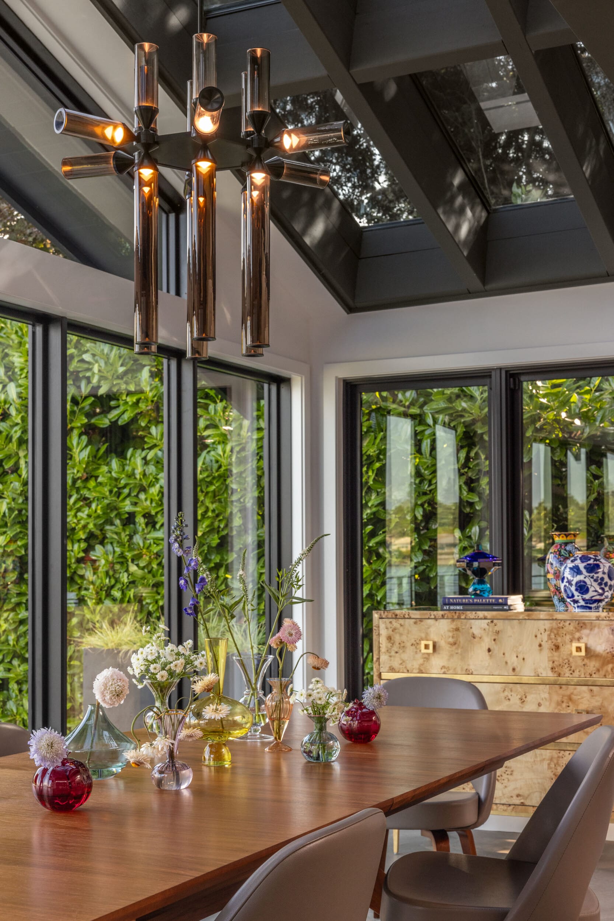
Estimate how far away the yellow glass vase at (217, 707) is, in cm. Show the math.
Edges: (207, 638), (224, 765)
True size: about 31.5 cm
Size in the image = sqrt((224 - 207)^2 + (765 - 638)^2) = 128 px
Focal length: about 940 px
Distance from the camera = focal length * true size / size in the image = 940 * 31.5 / 128 = 231.3 cm
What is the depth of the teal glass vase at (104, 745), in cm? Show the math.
Edges: (78, 725), (125, 766)
True size: about 13.9 cm
Size in the image = sqrt((125 - 78)^2 + (766 - 725)^2) = 62 px
Distance from the camera = focal length * true size / size in the image = 940 * 13.9 / 62 = 210.7 cm
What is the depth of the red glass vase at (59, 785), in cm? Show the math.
Edges: (32, 784), (92, 784)
True size: about 11.5 cm
Size in the image = 92 - 32 = 60 px
Distance from the camera = focal length * true size / size in the image = 940 * 11.5 / 60 = 180.2 cm
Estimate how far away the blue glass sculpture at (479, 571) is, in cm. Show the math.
Edges: (478, 548), (478, 596)
True size: about 24.1 cm
Size in the image = 596 - 548 = 48 px
Distance from the camera = focal length * true size / size in the image = 940 * 24.1 / 48 = 472.0 cm
